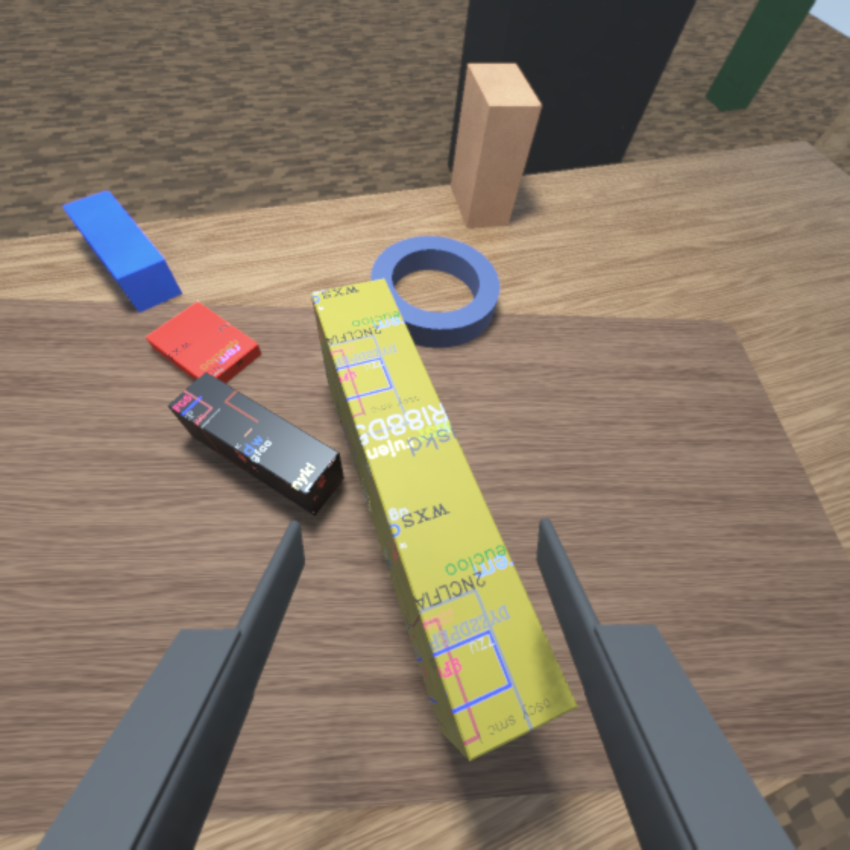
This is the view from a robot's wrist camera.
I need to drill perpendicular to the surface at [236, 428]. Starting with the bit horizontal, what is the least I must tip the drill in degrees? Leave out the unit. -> 90
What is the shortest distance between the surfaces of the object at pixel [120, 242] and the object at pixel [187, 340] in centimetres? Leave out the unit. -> 3.0
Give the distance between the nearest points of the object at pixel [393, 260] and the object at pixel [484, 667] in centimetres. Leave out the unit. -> 3.3
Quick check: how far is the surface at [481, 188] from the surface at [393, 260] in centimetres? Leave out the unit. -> 11.8
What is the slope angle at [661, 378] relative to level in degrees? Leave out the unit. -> 0
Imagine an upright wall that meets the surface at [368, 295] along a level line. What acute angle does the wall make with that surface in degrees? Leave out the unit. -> 90
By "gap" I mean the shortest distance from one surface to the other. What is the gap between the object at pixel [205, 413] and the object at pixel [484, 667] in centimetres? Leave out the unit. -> 0.9
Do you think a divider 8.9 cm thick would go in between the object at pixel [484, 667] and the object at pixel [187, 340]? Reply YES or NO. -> NO
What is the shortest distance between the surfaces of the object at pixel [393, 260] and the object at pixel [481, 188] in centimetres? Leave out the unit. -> 5.4
